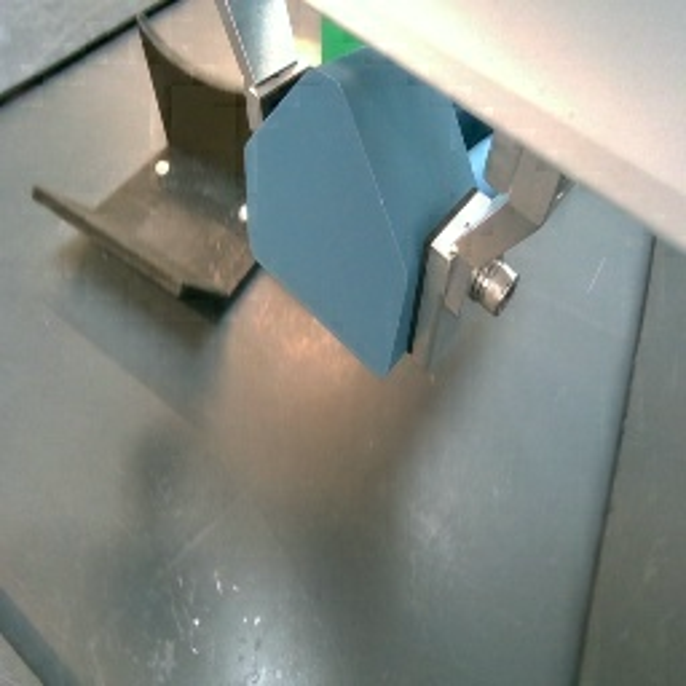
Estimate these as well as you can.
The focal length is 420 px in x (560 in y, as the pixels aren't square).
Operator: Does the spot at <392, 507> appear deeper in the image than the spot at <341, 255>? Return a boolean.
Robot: True
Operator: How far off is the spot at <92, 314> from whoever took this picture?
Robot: About 24.6 centimetres
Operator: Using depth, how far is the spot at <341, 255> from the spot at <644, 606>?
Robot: About 14.2 centimetres
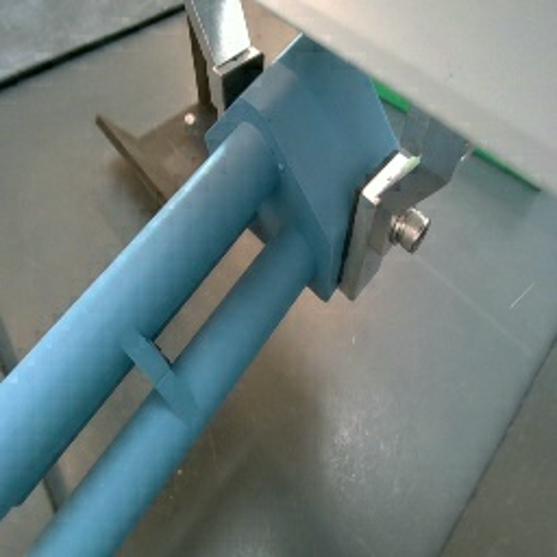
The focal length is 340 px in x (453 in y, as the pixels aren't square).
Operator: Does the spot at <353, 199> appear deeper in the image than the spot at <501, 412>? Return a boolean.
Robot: False
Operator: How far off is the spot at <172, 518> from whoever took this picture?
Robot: About 17.3 centimetres
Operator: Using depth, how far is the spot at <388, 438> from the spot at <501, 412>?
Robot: About 7.0 centimetres
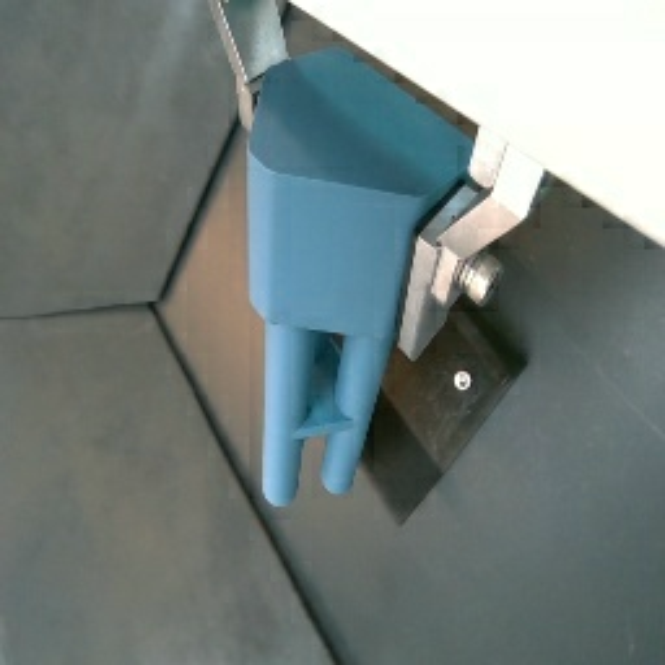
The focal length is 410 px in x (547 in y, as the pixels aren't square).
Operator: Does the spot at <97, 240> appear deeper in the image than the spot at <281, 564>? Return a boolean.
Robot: True
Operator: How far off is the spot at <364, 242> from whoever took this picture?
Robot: About 11.9 centimetres
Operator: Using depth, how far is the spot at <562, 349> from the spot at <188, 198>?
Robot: About 33.4 centimetres
